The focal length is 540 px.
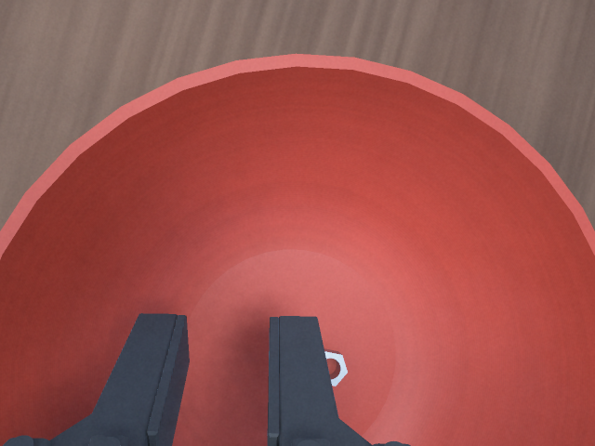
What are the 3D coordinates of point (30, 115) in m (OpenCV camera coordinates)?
(-0.080, -0.032, 0.158)

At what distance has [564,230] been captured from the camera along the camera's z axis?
141mm

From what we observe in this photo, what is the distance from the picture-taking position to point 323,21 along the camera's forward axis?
17.4 cm

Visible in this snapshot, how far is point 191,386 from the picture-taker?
6.34 inches

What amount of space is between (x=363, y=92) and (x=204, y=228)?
6.0 cm

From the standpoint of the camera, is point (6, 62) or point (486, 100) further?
point (486, 100)

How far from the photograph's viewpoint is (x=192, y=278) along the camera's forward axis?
6.34 inches

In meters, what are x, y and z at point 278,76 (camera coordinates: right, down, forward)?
(-0.005, -0.035, 0.128)

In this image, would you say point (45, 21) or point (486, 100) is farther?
point (486, 100)

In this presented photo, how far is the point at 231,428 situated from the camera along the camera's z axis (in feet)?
0.535

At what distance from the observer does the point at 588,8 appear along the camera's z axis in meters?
0.190

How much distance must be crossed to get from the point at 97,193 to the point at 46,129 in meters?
0.044

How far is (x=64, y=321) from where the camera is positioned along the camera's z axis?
138mm

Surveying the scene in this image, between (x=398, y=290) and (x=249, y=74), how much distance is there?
84 mm

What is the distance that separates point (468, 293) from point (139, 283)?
3.84 inches

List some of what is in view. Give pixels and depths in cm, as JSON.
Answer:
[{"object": "nut", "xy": [339, 368], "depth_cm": 16.5}, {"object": "bowl", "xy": [304, 225], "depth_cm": 16.7}]

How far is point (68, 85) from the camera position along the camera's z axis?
16.0 centimetres
